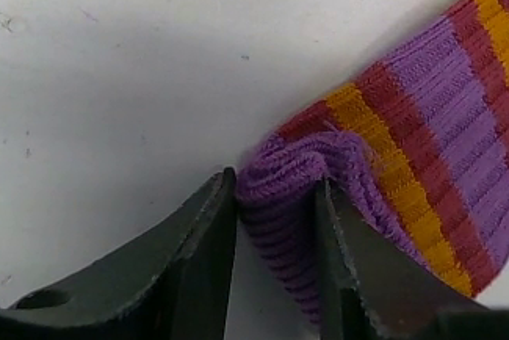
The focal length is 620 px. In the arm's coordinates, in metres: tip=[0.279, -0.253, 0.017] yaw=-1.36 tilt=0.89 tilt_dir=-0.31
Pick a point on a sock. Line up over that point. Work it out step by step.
Sock: at (458, 135)
Spot straight below the gripper: (272, 188)
Error right in the image ≈ 0.056 m
Error up in the image ≈ 0.009 m
Image right, in the arm's axes = (cos(yaw), sin(yaw)) = (cos(-1.36), sin(-1.36)) = (0.209, -0.978)
Image up, in the arm's axes = (-sin(yaw), cos(yaw)) = (0.978, 0.209)
Move = error right × image right + error up × image up = 0.056 × (0.209, -0.978) + 0.009 × (0.978, 0.209) = (0.021, -0.053) m
Goal = tip + move = (0.279, -0.253) + (0.021, -0.053) = (0.300, -0.306) m
Length of the move = √(0.021² + (-0.053)²) = 0.057 m
Already lined up (within 0.02 m)? 0.057 ≥ 0.02, so no
